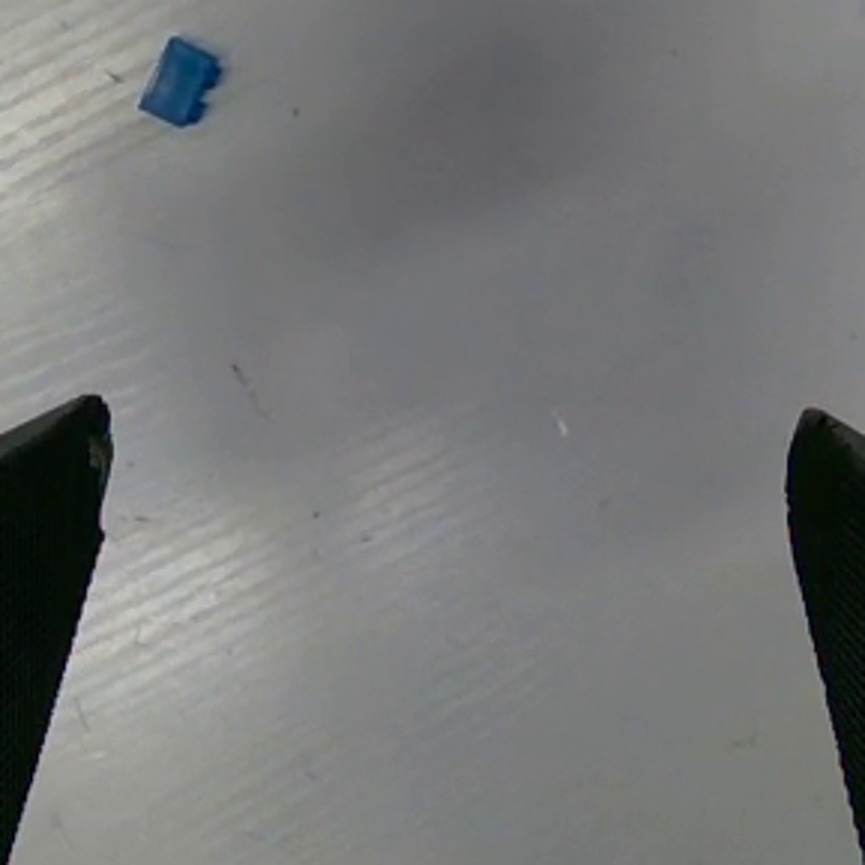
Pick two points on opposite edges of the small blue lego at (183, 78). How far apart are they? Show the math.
Physical size ≈ 1.7 cm
Opposite edges: (165, 120), (199, 44)
Size in the image = sqrt((199 - 165)^2 + (120 - 44)^2) = 83 px
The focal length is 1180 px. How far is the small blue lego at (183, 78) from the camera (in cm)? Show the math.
Depth = focal length * physical size / size in the image = 1180 * 1.7 / 83 = 24.2 cm
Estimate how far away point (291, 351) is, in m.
0.253
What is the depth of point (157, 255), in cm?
24.3
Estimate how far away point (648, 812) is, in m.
0.291
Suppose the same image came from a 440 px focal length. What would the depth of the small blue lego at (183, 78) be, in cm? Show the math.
Depth = focal length * physical size / size in the image = 440 * 1.7 / 83 = 9.0 cm
